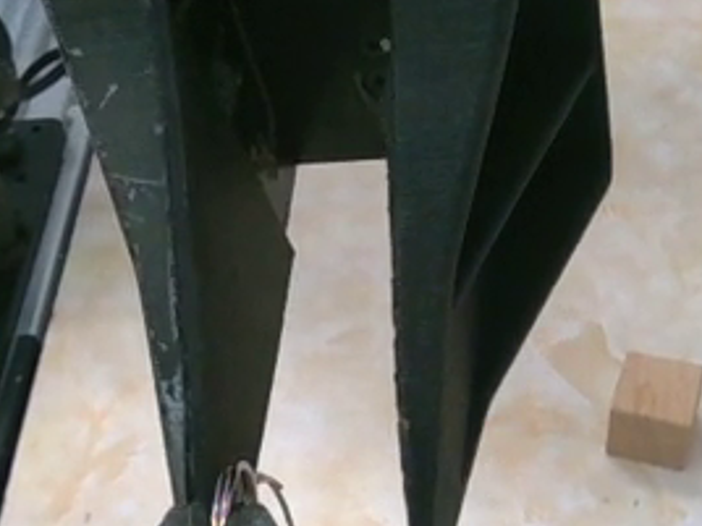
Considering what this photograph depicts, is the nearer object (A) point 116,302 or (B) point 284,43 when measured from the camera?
(B) point 284,43

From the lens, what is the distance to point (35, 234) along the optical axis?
0.561 metres

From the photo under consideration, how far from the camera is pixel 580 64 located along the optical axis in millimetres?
172

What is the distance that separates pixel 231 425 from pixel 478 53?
0.064m

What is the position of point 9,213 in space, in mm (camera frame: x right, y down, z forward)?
(-167, -24, 545)

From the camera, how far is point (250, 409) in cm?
17.2

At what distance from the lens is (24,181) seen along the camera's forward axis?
58.7 centimetres

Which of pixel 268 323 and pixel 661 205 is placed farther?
pixel 661 205

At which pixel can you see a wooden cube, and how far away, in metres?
[656,406], 0.427 metres

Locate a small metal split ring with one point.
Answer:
(252, 495)

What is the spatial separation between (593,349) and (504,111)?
338 mm

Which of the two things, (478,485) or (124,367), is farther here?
(124,367)

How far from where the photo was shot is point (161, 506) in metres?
0.451

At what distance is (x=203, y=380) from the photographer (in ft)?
0.511

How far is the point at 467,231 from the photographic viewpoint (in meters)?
0.154

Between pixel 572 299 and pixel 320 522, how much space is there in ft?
0.503

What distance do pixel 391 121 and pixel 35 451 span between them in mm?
378

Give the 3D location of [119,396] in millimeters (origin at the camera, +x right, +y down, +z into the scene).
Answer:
(-104, 60, 496)

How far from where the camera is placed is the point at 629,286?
0.509 m
